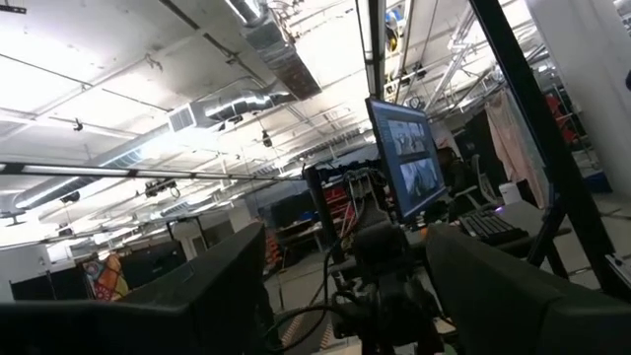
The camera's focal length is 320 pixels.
Q1. What distance separates the spot at pixel <151, 216> from the camera?
1) 4.88 m
2) 1.55 m
3) 2.76 m
A1. 1

Q2. how about the spot at pixel <376, 15>, is it farther than 0.9 m from the camera
1) No
2) Yes
A2. 2

Q3. Kindly provide the distance between the spot at pixel <151, 216> and the spot at pixel <58, 68>.
1) 2.75 m
2) 4.57 m
A3. 1

Q4. depth of the spot at pixel <86, 149>
1) 3.77 m
2) 5.75 m
A4. 1

Q5. Please verify whether the lens is less than 1.9 m from the spot at pixel <103, 280>.
1) Yes
2) No
A5. 2

Q6. Estimate how far from the lens the spot at pixel <602, 121> is.
1) 3.26 m
2) 2.13 m
3) 7.65 m
4) 5.00 m
A6. 1

Q7. Determine whether the spot at pixel <58, 68> is positioned at a distance of less than 2 m from the camera.
1) No
2) Yes
A7. 1

Q8. From where this photo was taken, how far away is the spot at pixel <362, 137>?
1) 7.49 m
2) 5.21 m
3) 10.77 m
4) 3.62 m
A8. 2

